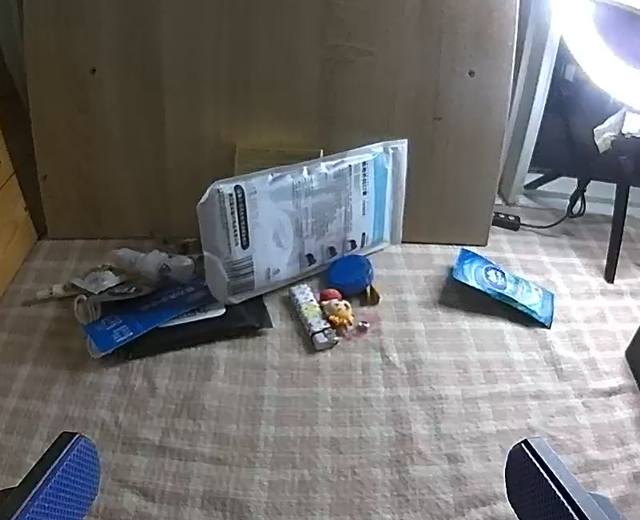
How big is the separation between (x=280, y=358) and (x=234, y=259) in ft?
0.32

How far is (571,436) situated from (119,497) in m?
0.38

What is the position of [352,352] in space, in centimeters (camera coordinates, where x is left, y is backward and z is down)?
(-3.0, -44.5, 8.5)

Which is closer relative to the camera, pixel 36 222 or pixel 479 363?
pixel 479 363

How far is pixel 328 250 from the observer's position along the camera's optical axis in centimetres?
50.8

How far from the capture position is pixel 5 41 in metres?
0.49

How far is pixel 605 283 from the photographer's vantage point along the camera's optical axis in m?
0.54

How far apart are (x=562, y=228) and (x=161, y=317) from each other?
53.1 cm

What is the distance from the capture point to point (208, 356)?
433 millimetres

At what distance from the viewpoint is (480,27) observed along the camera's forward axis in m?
0.47

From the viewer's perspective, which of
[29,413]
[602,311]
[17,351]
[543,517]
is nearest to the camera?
[543,517]

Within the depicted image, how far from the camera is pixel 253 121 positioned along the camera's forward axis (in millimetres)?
512

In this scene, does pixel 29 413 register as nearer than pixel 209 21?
Yes

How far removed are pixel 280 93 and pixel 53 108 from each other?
10.45 inches

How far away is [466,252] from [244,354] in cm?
26.8

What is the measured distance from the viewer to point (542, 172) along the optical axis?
659 mm

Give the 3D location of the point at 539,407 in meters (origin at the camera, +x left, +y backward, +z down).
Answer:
(-0.200, -0.399, 0.131)

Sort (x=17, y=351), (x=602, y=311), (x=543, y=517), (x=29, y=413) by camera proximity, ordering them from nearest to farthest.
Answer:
(x=543, y=517), (x=29, y=413), (x=17, y=351), (x=602, y=311)

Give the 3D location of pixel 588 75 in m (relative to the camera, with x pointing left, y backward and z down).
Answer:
(-0.314, -0.485, -0.219)

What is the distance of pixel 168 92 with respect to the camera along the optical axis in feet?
1.62

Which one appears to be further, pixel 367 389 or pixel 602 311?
pixel 602 311

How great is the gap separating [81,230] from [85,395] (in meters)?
0.25

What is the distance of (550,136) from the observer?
62.8cm
